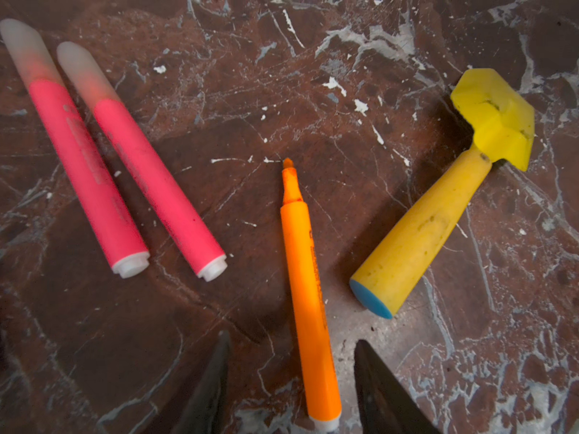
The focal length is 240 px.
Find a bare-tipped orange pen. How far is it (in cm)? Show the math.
Pixel: (306, 270)
Opposite edges: (292, 297), (322, 292)
Apparent span = √((322 − 292)² + (297 − 292)²) = 30 px
Real span ≈ 1.5 cm
Distance = focal length × real span / apparent span = 240 × 1.5 / 30 = 12.0 cm
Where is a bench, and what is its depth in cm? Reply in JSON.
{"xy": [396, 56], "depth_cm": 18.3}
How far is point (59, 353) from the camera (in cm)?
10.5
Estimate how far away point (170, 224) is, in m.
0.114
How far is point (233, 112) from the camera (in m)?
0.147
